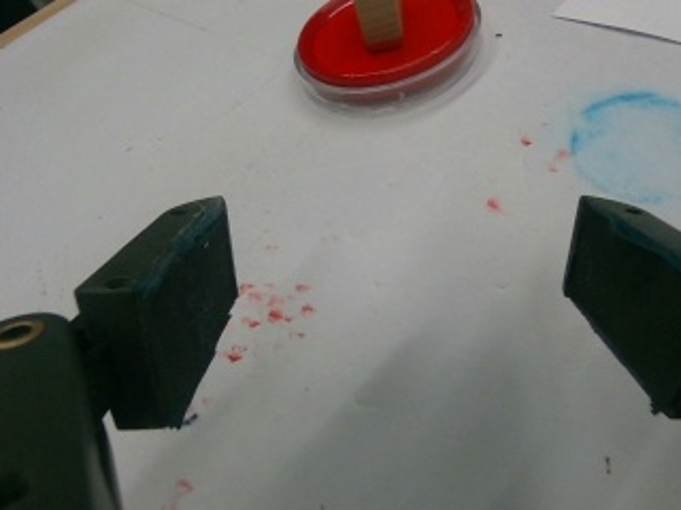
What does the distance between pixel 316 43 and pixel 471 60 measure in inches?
2.67

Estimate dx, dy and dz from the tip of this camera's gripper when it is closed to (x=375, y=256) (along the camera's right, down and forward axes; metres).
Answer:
(-0.002, 0.005, 0.039)

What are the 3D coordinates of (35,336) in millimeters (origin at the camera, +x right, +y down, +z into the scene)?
(-44, 12, 70)

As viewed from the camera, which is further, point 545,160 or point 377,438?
point 545,160

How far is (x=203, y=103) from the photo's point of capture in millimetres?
225

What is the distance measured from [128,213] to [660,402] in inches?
7.43

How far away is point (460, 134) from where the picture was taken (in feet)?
0.54

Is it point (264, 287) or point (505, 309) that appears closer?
point (505, 309)

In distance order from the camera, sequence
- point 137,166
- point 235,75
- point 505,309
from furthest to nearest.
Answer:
point 235,75
point 137,166
point 505,309

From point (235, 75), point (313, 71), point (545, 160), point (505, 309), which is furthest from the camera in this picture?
point (235, 75)

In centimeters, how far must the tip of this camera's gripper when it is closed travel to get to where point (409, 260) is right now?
3.6

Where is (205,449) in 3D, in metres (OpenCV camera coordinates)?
(-0.036, 0.052, 0.126)

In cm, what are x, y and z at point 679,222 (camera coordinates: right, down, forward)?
(9.5, -0.9, 12.1)

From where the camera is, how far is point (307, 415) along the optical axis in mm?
122

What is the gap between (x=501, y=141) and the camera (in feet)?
0.52

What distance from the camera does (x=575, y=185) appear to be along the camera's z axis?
0.14 meters

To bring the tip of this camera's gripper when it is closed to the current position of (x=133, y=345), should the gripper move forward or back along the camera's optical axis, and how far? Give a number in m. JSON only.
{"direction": "back", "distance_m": 0.034}

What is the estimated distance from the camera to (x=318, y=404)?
12.3cm

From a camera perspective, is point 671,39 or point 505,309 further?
point 671,39

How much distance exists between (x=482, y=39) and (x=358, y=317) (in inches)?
5.42

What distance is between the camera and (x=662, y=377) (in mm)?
75

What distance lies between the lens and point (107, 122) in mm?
240

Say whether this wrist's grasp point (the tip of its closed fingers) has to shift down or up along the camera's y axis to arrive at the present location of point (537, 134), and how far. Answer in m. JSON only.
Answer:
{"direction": "up", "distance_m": 0.037}

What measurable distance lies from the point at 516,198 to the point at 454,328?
49 millimetres

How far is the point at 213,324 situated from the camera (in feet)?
0.33

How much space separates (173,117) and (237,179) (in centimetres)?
6.5

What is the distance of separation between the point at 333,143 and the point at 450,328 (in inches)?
3.64
